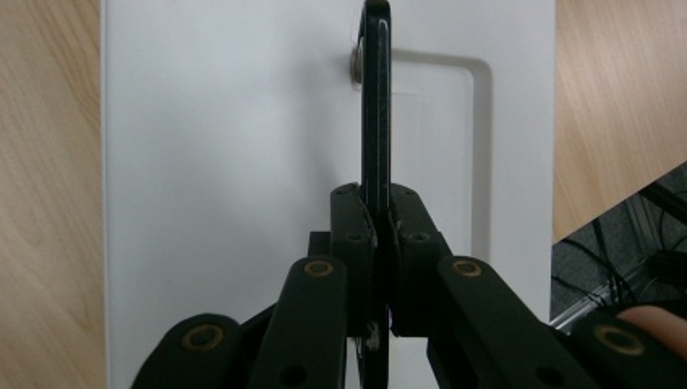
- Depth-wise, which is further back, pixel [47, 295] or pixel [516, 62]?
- Pixel [516, 62].
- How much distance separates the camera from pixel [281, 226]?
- 200 millimeters.
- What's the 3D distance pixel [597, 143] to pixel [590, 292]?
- 1034 millimeters.
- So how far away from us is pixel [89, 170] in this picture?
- 177 millimeters.
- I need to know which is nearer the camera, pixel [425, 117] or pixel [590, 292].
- Pixel [425, 117].
